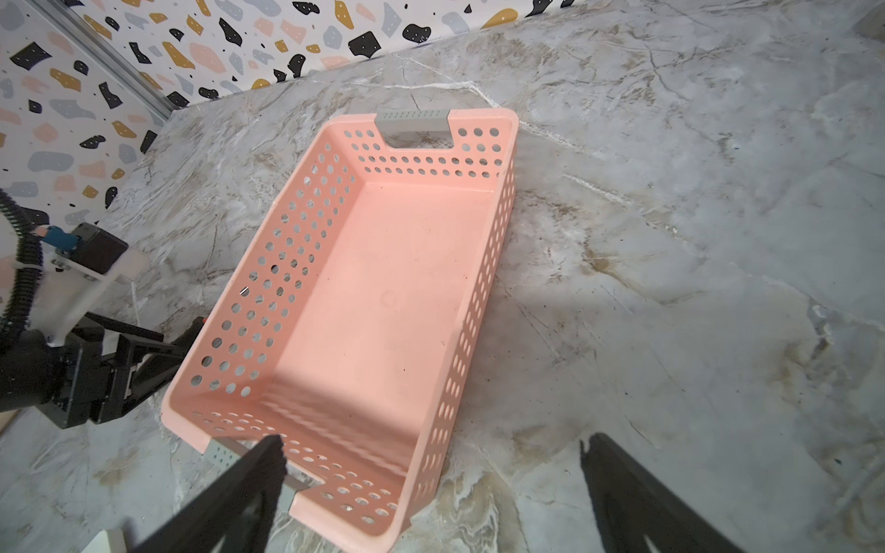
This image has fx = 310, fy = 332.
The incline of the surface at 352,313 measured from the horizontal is 0 deg.
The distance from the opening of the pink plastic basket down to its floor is 8.0 centimetres.
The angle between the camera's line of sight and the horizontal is 58 deg.
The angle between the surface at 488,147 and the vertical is 7 deg.
